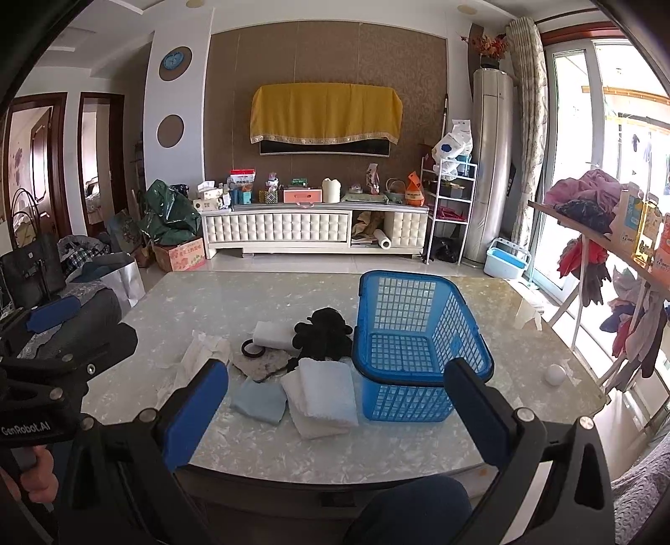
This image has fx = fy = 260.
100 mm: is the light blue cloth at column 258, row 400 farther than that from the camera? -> yes
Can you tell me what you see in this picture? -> A blue plastic basket stands beside a small pile of cloths and a black fluffy item on a pale patterned table, with a cabinet, shelves and hanging clothes behind.
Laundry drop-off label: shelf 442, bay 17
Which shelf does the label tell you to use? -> Shelf 442
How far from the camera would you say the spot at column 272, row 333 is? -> 469 mm
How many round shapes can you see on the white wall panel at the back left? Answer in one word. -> Two
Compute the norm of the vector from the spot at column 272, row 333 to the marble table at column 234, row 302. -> 197 mm
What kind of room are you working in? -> A cluttered living room
